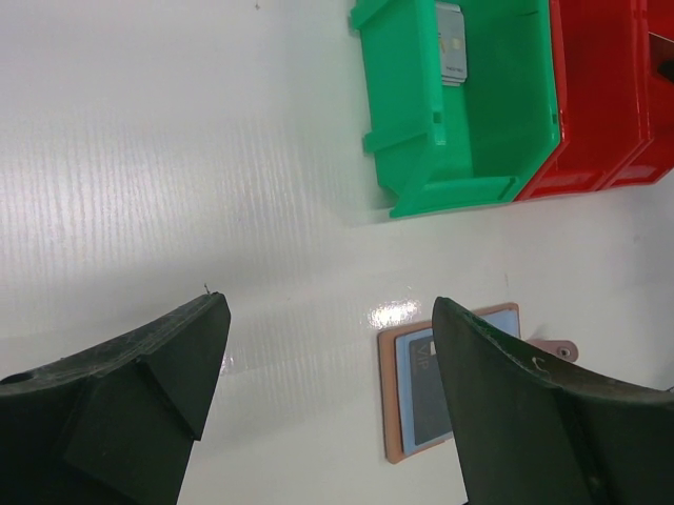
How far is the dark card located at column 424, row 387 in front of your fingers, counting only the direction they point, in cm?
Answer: Around 4.5 cm
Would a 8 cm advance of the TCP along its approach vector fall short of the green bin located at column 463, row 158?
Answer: Yes
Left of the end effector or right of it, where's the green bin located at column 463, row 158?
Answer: Right
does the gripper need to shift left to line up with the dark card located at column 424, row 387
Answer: No
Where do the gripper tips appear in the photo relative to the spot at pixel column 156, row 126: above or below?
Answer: Below
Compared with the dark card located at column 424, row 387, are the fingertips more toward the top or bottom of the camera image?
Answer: Top
